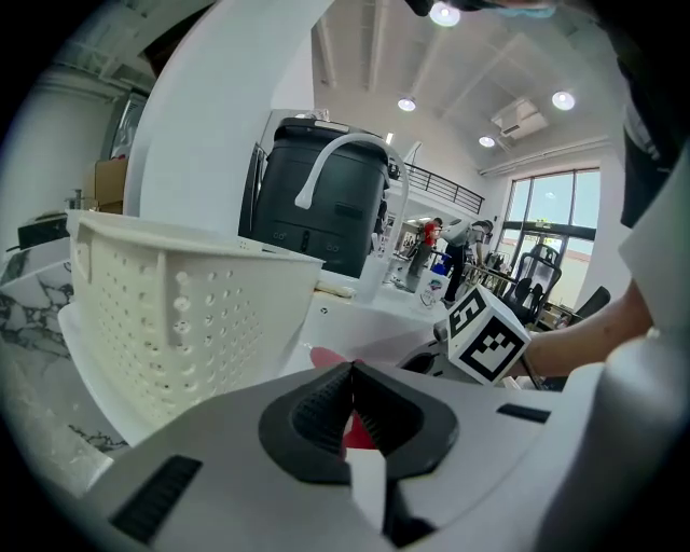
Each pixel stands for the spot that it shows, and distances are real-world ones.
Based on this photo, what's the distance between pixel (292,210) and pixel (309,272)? 49.0 cm
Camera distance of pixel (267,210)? 61.3 cm
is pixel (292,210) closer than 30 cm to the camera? no
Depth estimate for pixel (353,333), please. 38.6 cm
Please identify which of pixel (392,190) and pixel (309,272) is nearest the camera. pixel (309,272)
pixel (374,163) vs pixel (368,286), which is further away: pixel (374,163)
